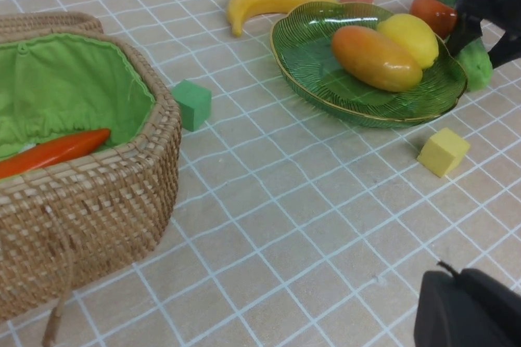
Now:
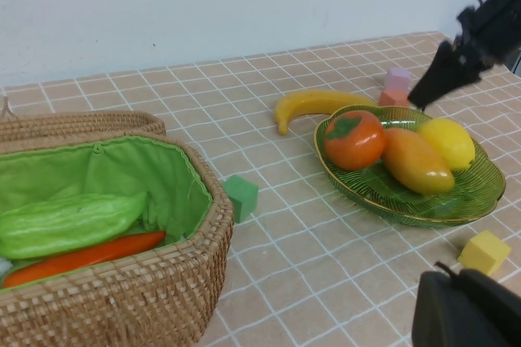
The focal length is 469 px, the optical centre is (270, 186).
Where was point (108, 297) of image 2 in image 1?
[44, 206]
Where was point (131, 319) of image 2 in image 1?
[75, 229]
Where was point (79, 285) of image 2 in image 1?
[9, 195]
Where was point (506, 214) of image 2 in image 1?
[466, 112]
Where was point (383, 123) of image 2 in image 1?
[343, 21]
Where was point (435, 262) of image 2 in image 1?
[394, 163]
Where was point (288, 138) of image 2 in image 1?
[243, 40]
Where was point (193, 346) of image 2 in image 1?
[149, 255]
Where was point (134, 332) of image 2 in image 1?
[80, 242]
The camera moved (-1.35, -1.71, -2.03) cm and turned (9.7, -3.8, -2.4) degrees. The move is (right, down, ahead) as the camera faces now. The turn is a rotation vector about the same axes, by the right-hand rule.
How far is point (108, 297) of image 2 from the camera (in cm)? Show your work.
Same point in image 1: (44, 206)
Lens distortion: small
Corrected for the turn = (44, 206) rotated by (-9.7, 3.8, 2.4) degrees = (75, 276)
Parallax in x = 75 − 108 = -33 px
Pixels from centre = 75 − 270 = -195 px
Depth = (focal length × move right − pixels from centre × move ahead) / parallax = (469 × (-1.35) − (-195) × (-2.03)) / (-33) = (-633.15 − 395.85) / (-33) = -1029 / (-33) = 31.2 cm
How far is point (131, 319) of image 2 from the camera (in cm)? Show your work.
Same point in image 1: (75, 229)
Lens distortion: small
Corrected for the turn = (75, 229) rotated by (-9.7, 3.8, 2.4) degrees = (102, 301)
Parallax in x = 102 − 131 = -29 px
Pixels from centre = 102 − 270 = -168 px
Depth = (focal length × move right − pixels from centre × move ahead) / parallax = (469 × (-1.35) − (-168) × (-2.03)) / (-29) = (-633.15 − 341.04) / (-29) = -974.19 / (-29) = 33.6 cm
